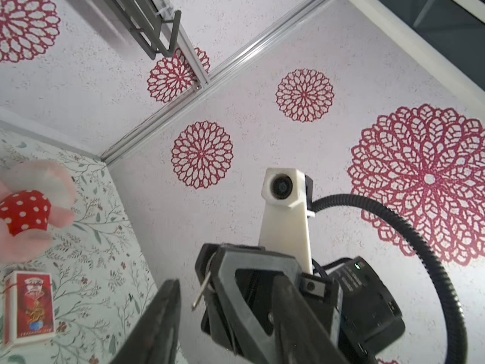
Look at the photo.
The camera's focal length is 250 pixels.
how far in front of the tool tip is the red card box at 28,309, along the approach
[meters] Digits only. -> 0.159
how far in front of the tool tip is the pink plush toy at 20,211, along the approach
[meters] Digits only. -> 0.239
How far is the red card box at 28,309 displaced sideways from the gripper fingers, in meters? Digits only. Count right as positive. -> -0.271
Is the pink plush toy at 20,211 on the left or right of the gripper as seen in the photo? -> left
